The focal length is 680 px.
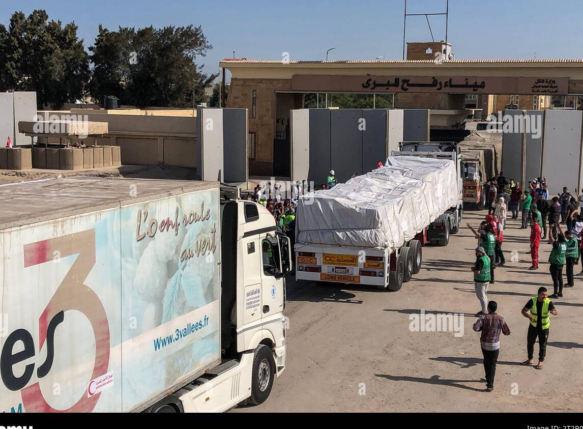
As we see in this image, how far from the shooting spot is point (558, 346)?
13.0m

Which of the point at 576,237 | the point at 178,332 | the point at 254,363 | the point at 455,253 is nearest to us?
the point at 178,332

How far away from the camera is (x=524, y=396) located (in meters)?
10.6

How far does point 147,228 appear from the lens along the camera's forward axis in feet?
25.2

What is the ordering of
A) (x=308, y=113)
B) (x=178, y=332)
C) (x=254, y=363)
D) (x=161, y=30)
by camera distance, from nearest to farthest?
(x=178, y=332) < (x=254, y=363) < (x=308, y=113) < (x=161, y=30)

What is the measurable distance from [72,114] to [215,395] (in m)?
35.2

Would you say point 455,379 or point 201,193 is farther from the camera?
point 455,379

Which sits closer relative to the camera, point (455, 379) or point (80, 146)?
point (455, 379)

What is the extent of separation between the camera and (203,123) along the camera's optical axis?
32.8 meters

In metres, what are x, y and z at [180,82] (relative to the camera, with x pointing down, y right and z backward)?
(-12.37, -10.44, -64.18)

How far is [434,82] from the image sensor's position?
3919 cm

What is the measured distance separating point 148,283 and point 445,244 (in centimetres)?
1627

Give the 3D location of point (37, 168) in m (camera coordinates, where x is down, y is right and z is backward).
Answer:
(-2.52, -13.85, -37.21)

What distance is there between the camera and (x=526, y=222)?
83.5ft

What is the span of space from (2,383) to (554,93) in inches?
1462

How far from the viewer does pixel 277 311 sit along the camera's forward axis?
34.6 ft

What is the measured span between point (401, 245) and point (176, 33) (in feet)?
170

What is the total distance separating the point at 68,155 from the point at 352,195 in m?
23.9

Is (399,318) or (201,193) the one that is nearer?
(201,193)

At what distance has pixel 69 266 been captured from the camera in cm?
645

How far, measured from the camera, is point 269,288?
33.7 feet

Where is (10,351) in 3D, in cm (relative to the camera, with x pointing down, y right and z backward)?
(116, -238, -578)
